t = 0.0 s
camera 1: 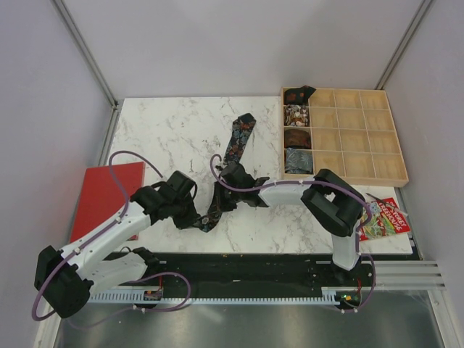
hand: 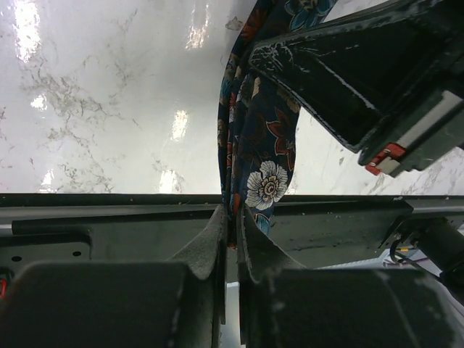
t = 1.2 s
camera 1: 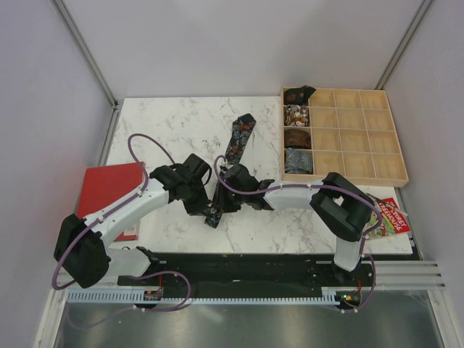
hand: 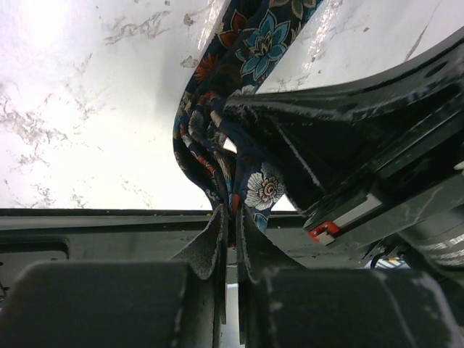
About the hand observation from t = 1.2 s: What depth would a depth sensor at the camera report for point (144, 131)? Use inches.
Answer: Close to 8.1 inches.
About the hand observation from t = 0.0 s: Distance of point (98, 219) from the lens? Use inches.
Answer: Roughly 9.2 inches from the viewpoint.
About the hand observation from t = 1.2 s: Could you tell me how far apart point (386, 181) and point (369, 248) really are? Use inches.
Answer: They're about 15.0 inches apart.
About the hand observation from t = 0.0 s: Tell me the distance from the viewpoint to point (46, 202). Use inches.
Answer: Approximately 8.2 inches.
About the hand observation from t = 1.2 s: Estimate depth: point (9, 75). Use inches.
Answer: I'd say 6.3 inches.
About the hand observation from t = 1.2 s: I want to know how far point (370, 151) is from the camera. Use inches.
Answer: Somewhere near 4.6 inches.
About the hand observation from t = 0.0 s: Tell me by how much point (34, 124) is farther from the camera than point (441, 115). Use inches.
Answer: Estimated 2.4 inches.
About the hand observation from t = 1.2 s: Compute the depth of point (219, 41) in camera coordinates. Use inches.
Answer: Somewhere near 6.9 inches.
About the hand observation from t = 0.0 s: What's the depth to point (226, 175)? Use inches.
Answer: Roughly 6.3 inches from the viewpoint.
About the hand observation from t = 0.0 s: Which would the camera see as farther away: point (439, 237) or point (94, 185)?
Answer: Point (439, 237) is deeper.
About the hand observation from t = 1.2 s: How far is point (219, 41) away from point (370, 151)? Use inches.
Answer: Just about 4.5 inches.
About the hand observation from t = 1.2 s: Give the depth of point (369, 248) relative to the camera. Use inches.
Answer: I'd say 17.5 inches.
